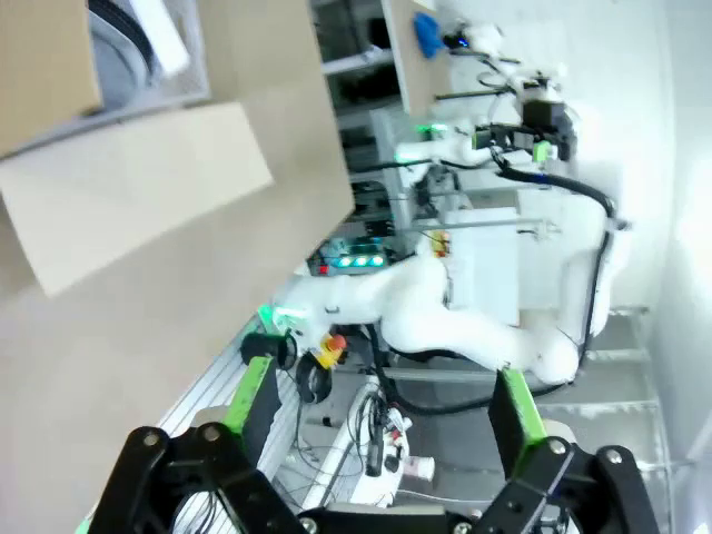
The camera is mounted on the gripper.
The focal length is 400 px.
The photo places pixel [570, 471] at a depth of 9 cm.
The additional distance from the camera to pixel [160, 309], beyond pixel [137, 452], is 42 cm.
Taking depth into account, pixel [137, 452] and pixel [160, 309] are 47 cm apart.
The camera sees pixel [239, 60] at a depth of 63 cm.
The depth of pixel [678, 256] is 261 cm.
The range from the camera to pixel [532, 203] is 323 cm.
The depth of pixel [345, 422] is 115 cm.
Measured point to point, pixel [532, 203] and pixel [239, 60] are 313 cm apart.
